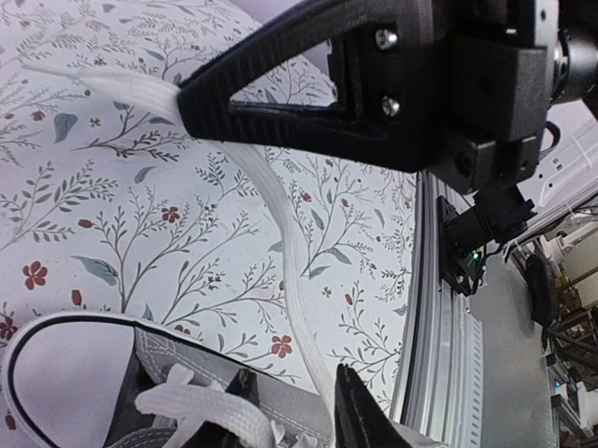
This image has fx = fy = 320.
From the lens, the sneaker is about 10.1 cm away.
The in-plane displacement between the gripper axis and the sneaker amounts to 8.4 cm to the left and 1.6 cm down.
